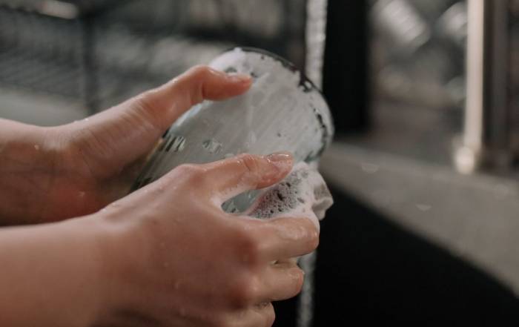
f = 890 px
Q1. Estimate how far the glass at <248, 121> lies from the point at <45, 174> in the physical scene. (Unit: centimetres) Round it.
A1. About 12 centimetres.

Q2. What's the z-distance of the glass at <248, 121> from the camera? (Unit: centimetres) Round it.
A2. About 46 centimetres.

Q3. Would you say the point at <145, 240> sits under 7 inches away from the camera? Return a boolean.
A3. False

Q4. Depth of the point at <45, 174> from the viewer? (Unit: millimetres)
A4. About 494 millimetres.

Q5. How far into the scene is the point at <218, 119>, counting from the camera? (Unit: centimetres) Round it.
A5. About 47 centimetres.

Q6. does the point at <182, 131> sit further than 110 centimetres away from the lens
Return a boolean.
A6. False

